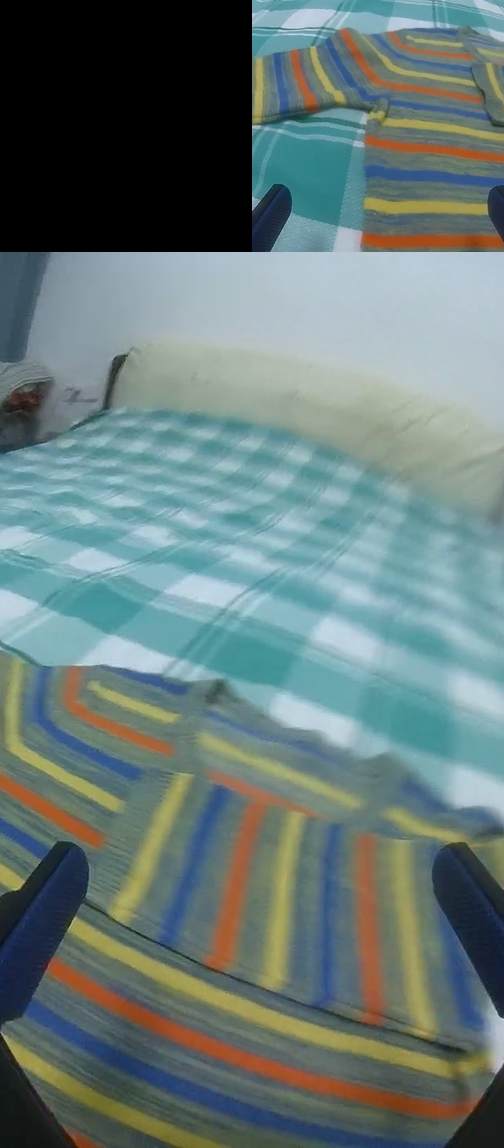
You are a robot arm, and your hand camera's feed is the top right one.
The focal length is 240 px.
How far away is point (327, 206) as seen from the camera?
0.555 ft

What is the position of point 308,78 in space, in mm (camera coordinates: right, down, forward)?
(-80, -54, 261)

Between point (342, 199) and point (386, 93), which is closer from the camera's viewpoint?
point (342, 199)

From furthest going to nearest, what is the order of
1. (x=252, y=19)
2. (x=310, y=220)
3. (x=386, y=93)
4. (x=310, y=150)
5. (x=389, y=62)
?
(x=252, y=19) > (x=389, y=62) > (x=386, y=93) > (x=310, y=150) > (x=310, y=220)

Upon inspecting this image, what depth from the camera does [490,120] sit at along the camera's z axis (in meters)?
0.229

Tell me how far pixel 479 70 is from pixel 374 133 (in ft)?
0.568

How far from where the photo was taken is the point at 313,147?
7.99 inches

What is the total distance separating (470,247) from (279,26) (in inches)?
15.74

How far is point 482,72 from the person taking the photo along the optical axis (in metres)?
0.279

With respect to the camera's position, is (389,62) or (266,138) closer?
(266,138)

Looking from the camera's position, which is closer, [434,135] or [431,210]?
[431,210]

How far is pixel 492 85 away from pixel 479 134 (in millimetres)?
88

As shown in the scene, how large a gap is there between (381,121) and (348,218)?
9.3cm

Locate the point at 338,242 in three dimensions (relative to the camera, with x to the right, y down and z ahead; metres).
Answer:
(-0.029, 0.081, 0.151)

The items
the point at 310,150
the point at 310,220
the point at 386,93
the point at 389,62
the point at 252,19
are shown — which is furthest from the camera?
the point at 252,19

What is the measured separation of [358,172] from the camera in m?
0.188

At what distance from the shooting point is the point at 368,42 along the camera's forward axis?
306mm

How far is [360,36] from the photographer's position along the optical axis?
306mm

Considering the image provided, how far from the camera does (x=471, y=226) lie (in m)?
0.156

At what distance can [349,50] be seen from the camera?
0.289 m

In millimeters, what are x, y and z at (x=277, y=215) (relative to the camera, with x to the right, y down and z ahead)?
(-46, 41, 95)

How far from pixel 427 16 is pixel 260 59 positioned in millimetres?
288

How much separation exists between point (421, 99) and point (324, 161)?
118 millimetres
